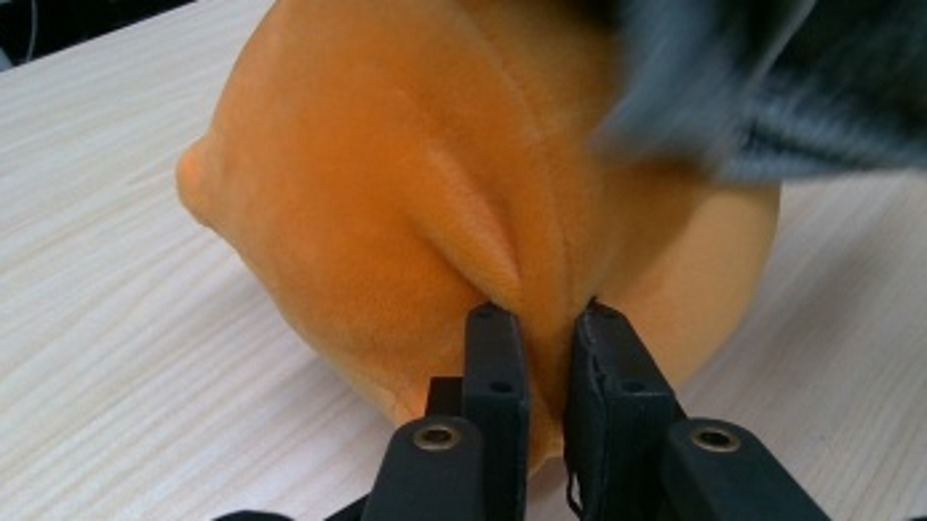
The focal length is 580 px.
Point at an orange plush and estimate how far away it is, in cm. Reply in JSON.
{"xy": [402, 180], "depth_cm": 9.9}
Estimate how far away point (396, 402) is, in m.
0.127
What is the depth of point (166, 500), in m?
0.154
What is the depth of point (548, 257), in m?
0.096
